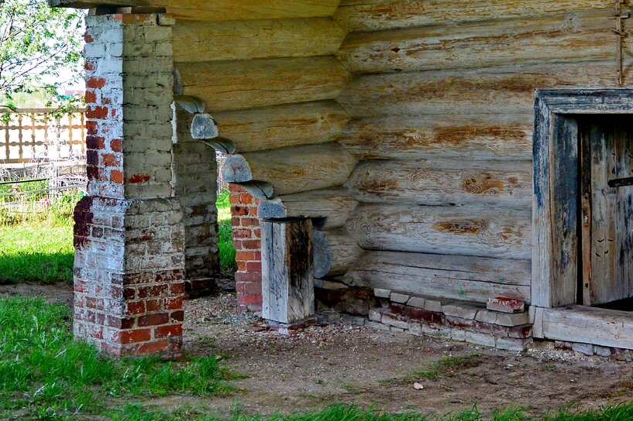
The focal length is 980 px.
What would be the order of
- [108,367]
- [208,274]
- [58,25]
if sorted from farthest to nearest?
1. [58,25]
2. [208,274]
3. [108,367]

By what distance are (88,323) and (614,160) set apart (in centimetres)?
408

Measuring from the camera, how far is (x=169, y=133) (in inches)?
261

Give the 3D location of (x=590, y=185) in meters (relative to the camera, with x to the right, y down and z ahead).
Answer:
(2.03, -0.19, 7.30)

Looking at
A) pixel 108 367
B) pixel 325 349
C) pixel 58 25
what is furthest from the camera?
pixel 58 25

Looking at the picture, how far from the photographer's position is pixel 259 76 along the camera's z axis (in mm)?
7381

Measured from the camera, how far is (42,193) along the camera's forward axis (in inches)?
606

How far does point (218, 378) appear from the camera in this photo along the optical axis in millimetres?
6437

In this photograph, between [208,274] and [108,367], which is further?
[208,274]

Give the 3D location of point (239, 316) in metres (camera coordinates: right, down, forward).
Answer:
(-0.67, 0.92, 8.59)

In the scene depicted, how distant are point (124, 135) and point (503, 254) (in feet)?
9.68

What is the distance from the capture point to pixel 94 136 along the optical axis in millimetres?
6646

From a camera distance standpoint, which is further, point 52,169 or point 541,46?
point 52,169

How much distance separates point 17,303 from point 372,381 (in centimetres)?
354

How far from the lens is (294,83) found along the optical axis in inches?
302

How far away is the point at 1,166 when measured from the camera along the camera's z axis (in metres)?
19.3

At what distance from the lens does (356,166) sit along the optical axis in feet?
27.0

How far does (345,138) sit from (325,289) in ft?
4.32

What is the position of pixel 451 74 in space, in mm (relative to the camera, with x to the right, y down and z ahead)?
(1023, -1033, 7424)

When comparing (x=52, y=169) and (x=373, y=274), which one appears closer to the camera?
(x=373, y=274)

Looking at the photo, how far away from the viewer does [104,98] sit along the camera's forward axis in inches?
257

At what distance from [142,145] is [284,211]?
1717mm

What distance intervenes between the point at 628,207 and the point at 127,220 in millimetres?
3934
